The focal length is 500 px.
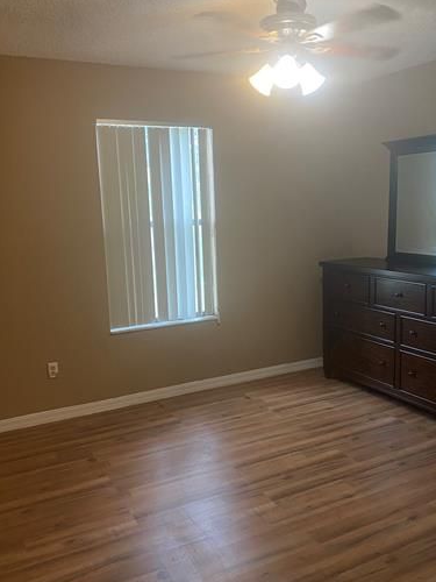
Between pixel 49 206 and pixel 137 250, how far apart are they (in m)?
0.69

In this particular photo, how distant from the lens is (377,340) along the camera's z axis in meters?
3.74

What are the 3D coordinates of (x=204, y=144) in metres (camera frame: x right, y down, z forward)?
(-0.11, -1.14, 3.90)

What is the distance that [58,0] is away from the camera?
2365 mm

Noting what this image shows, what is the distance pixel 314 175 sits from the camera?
433cm

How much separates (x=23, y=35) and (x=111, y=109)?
77 cm

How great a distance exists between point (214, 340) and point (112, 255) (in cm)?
108

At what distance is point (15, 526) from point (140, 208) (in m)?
2.19

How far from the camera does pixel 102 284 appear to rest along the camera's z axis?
3.63 meters

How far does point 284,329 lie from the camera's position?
173 inches

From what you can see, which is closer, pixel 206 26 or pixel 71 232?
pixel 206 26

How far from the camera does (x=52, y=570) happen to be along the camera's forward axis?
210 cm

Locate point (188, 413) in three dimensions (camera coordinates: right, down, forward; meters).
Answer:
(-0.21, 0.89, 3.64)

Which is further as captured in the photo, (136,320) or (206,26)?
(136,320)

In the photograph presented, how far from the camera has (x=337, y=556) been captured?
212 cm

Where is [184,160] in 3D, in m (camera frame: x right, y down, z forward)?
(-0.26, -0.99, 3.80)

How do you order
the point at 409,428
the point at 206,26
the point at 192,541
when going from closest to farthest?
the point at 192,541 < the point at 206,26 < the point at 409,428

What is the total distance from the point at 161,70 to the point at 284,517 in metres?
3.02

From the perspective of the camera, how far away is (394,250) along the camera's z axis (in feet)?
13.3

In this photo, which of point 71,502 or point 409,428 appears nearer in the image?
point 71,502

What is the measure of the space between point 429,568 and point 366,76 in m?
3.54

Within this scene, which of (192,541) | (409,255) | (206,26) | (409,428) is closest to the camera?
(192,541)

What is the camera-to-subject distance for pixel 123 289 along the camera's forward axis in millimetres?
3746
